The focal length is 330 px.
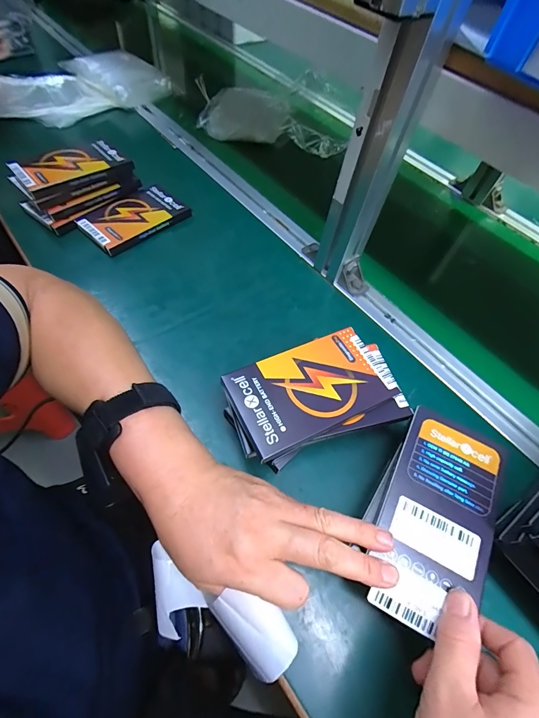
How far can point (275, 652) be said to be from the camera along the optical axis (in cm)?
21.4

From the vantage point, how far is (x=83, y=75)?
613 millimetres

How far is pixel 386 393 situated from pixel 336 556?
5.27 inches

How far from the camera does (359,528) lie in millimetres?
224

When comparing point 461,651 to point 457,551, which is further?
point 457,551

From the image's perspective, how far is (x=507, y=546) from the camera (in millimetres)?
249

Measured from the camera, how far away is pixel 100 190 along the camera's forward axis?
43.7 cm

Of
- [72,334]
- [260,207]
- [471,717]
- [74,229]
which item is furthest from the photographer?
[260,207]

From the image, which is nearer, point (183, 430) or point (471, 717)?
point (471, 717)

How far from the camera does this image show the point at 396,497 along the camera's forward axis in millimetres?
247

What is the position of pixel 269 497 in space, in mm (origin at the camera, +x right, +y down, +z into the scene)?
(0, 97, 227)

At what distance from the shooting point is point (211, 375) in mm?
343

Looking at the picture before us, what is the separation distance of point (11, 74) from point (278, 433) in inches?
30.26

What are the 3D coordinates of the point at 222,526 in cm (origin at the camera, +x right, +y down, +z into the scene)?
(-3.0, 10.7, 20.5)

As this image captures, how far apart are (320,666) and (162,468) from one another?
0.592 feet

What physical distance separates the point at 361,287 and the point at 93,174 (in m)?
0.369

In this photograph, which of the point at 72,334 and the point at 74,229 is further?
the point at 74,229

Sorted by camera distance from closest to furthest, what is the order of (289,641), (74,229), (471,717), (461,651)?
(471,717) < (461,651) < (289,641) < (74,229)

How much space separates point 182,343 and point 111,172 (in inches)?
10.23

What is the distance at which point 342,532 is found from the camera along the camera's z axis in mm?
221

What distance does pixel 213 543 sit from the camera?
0.201 metres

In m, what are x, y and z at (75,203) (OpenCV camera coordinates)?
(-0.250, -0.200, 0.426)

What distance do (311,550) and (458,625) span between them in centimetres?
9.8
